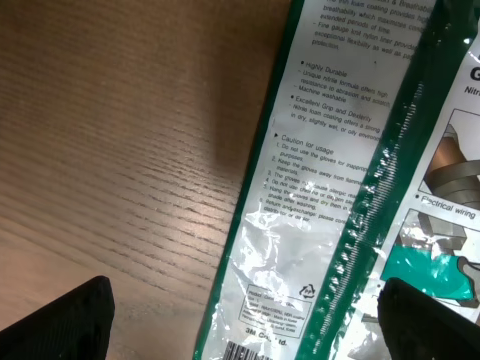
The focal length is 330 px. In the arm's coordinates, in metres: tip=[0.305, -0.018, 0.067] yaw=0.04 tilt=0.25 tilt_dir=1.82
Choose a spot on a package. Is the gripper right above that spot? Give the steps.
Package: at (406, 149)
Where the gripper would land: (249, 220)
Gap right in the picture ≈ 0.070 m
Gap up in the picture ≈ 0.037 m
Picture right, in the arm's axes = (cos(yaw), sin(yaw)) = (cos(0.04), sin(0.04)) = (0.999, 0.040)
Picture up, in the arm's axes = (-sin(yaw), cos(yaw)) = (-0.040, 0.999)
Move = gap right × picture right + gap up × picture up = 0.070 × (0.999, 0.040) + 0.037 × (-0.040, 0.999) = (0.068, 0.040) m
New position = tip + move = (0.305, -0.018) + (0.068, 0.040) = (0.373, 0.022) m
Length of the move = √(0.068² + 0.040²) = 0.079 m
Lined up (within 0.02 m)? 0.079 ≥ 0.02, so no
